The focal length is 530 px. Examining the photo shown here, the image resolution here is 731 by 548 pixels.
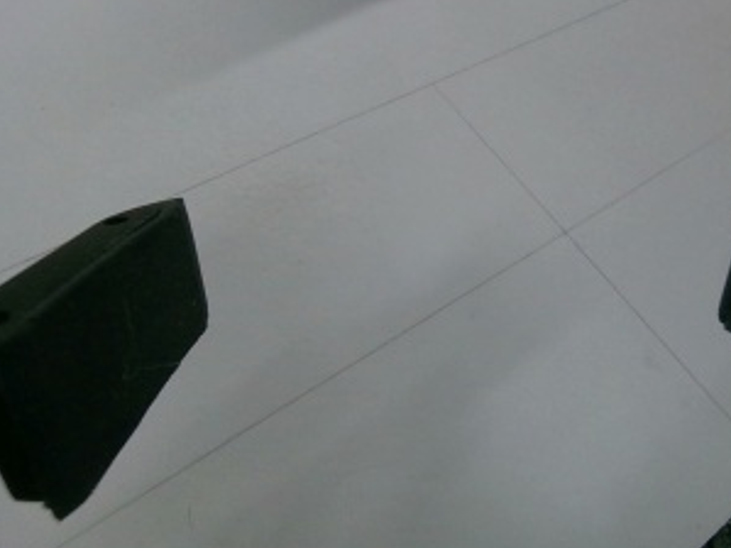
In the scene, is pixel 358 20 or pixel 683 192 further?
pixel 358 20

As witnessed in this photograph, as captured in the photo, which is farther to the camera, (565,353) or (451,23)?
(451,23)

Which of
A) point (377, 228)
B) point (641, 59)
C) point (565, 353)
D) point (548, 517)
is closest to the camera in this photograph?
point (548, 517)

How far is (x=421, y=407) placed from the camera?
0.569ft

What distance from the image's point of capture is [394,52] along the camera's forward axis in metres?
0.25

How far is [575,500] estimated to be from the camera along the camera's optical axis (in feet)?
0.52

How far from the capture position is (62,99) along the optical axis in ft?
0.76

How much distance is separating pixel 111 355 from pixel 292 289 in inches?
4.73

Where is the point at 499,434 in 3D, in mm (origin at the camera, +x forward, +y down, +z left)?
(169, 52, -44)

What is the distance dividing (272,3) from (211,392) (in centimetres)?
18.9

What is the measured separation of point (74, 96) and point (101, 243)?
0.19 m

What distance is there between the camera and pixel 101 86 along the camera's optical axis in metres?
0.23

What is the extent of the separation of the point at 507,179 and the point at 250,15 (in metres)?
0.15

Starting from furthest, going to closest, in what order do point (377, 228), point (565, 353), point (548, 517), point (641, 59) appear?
point (641, 59)
point (377, 228)
point (565, 353)
point (548, 517)

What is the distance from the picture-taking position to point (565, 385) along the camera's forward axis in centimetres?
17.6

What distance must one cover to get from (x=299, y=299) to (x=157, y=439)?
6.1 centimetres

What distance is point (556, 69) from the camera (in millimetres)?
244

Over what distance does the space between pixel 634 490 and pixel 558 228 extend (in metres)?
0.10

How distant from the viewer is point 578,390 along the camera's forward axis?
6.90 inches

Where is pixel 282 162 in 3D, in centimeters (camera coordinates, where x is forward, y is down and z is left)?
(21.8, -4.5, 3.3)

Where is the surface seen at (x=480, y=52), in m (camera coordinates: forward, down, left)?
(0.248, -0.106, -0.055)

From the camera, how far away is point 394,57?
246 millimetres
